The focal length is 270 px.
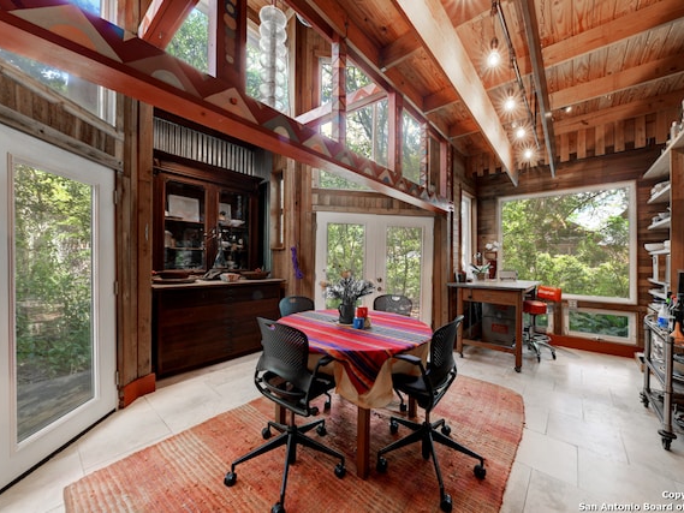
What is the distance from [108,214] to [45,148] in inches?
23.2

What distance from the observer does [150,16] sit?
1.37 m

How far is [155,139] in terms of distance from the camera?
3477 mm

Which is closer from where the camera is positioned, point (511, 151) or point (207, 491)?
point (207, 491)

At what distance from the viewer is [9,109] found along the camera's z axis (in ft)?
5.39

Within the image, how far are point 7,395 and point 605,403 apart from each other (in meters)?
4.49

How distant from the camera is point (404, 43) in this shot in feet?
7.71

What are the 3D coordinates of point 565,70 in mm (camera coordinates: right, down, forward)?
(2339, -1943, 2704)

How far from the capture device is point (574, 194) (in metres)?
4.00

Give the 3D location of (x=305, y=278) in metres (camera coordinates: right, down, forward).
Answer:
(-0.49, 0.30, 3.87)

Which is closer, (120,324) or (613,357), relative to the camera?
(120,324)

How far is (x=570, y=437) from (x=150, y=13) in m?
3.72

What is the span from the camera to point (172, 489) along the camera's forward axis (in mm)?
1619

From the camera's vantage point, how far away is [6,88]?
164 centimetres

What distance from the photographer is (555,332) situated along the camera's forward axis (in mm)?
3995

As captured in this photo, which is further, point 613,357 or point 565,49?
point 613,357

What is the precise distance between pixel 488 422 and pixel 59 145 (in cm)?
374

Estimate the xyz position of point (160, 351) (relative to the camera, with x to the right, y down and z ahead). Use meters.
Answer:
(-1.92, 1.01, 3.02)

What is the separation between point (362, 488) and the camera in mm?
1585

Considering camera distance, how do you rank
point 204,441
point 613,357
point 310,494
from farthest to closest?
point 613,357 > point 204,441 > point 310,494

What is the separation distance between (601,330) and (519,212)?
211 centimetres

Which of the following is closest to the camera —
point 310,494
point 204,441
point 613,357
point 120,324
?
point 310,494

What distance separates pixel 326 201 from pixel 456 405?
9.51 feet
